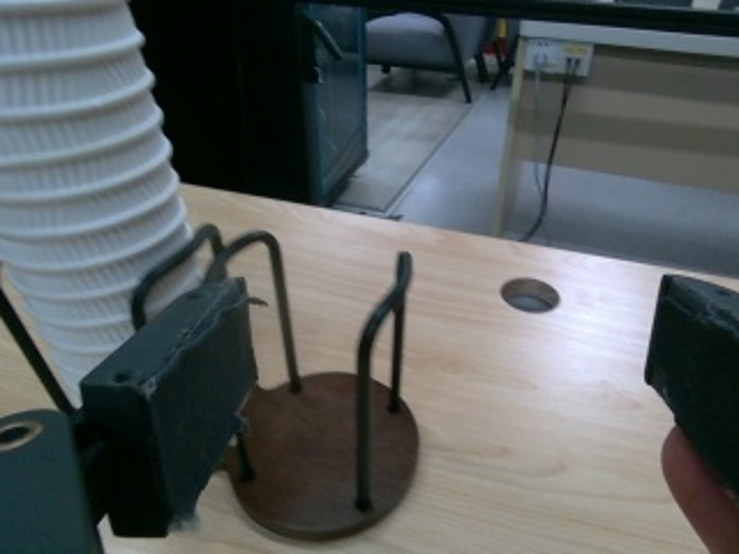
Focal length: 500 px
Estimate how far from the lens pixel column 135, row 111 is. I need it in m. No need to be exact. 0.2 m
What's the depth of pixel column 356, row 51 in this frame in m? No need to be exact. 1.9 m
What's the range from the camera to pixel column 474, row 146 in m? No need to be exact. 2.5 m
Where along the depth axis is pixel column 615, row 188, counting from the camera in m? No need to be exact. 2.1 m
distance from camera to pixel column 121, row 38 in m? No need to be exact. 0.2 m
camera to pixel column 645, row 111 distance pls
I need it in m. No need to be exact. 1.3 m
